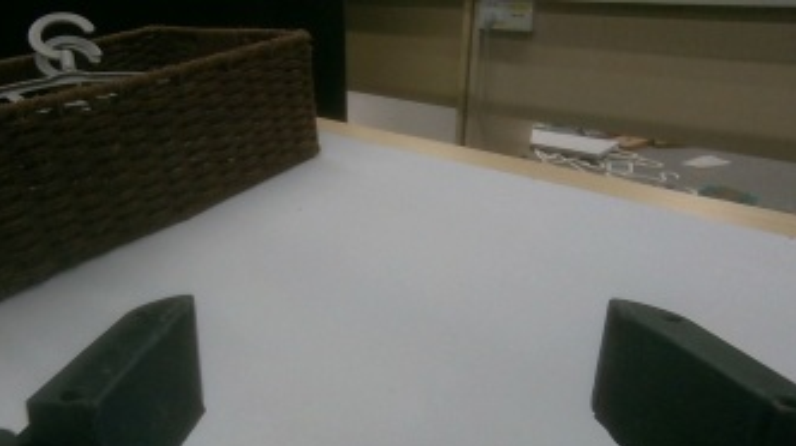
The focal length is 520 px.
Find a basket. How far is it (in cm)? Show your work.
Location: (82, 154)
Endpoints: (54, 92), (121, 243)
Size in the image = sqrt((121 - 54)**2 + (243 - 92)**2) = 165 px
Physical size ~ 11.6 cm
Depth = focal length * physical size / size in the image = 520 * 11.6 / 165 = 36.6 cm
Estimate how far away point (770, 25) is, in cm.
123.8
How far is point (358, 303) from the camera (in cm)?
34.0
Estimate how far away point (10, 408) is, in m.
0.275
